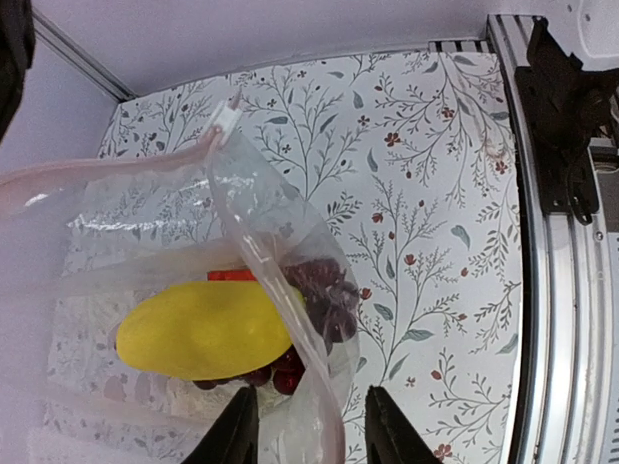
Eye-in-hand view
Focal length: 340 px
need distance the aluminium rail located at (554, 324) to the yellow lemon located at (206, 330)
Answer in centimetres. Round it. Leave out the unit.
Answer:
31
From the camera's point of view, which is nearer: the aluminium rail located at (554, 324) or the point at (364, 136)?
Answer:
aluminium rail located at (554, 324)
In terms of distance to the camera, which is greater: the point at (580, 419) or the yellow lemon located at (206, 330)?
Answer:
point at (580, 419)
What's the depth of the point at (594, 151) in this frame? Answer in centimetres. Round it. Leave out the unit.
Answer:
29
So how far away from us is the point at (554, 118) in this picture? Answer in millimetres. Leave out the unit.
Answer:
261
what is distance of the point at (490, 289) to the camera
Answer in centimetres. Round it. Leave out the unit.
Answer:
30
